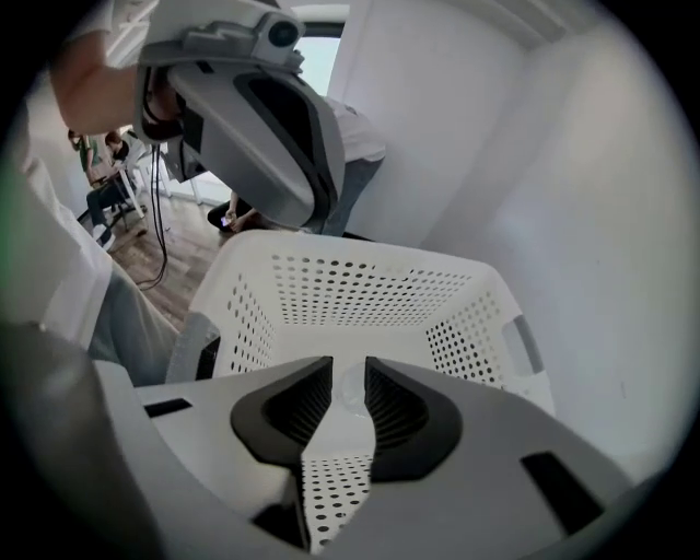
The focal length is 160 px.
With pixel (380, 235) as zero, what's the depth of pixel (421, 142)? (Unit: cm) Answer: -66.1 centimetres
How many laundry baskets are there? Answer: Just one
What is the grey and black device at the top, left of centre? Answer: A gripper with a camera on it
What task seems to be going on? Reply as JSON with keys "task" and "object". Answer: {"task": "handling a basket with grippers", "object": "white plastic basket"}
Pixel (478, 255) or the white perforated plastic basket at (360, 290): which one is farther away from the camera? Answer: Pixel (478, 255)
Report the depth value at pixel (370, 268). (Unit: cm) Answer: 20.2 centimetres
